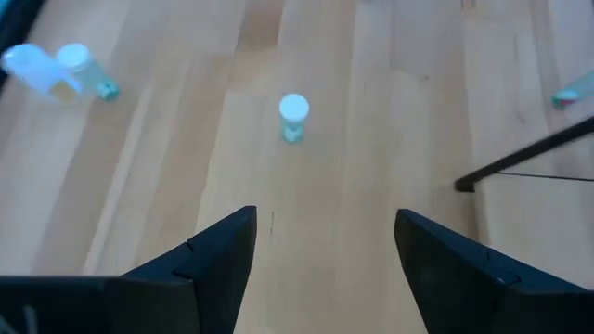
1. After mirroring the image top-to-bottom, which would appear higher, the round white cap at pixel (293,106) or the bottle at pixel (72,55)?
the round white cap
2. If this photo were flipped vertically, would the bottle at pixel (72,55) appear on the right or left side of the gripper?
left
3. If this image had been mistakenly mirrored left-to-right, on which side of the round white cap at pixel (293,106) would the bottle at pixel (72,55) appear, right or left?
right
